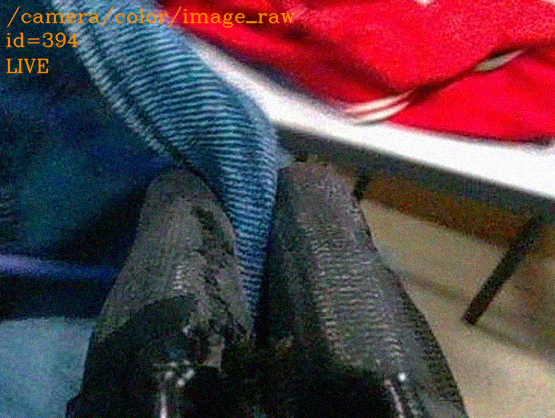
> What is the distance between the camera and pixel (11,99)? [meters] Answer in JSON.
{"result_m": 0.110}
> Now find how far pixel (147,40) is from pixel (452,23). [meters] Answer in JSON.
{"result_m": 0.346}
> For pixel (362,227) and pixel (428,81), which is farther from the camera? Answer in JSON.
{"result": "pixel (428,81)"}
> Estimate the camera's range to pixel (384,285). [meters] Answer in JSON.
{"result_m": 0.067}
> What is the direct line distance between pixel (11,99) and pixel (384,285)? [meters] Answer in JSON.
{"result_m": 0.080}
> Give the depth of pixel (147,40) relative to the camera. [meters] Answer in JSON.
{"result_m": 0.084}
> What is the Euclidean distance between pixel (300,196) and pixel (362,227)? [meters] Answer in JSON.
{"result_m": 0.009}
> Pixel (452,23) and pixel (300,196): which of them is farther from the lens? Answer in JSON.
{"result": "pixel (452,23)"}
